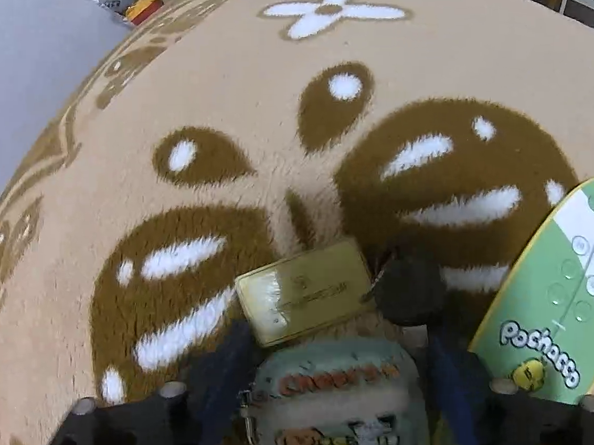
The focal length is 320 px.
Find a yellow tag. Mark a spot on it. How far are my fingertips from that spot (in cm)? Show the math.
Where the fingertips would meet: at (335, 326), depth ~ 13.1 cm
Yellow tag: at (310, 291), depth ~ 11.4 cm
Forward = object depth - fingertip depth = 11.4 - 13.1 = -1.7 cm
Right of the fingertips ~ -0.9 cm
Down from the fingertips ~ -1.7 cm
Total distance = sqrt(forward**2 + right**2 + down**2) = sqrt((-1.7)**2 + (-0.9)**2 + (-1.7)**2) = 2.6 cm
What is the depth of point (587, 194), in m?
0.106
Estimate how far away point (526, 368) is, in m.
0.095
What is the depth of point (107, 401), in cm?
11.1
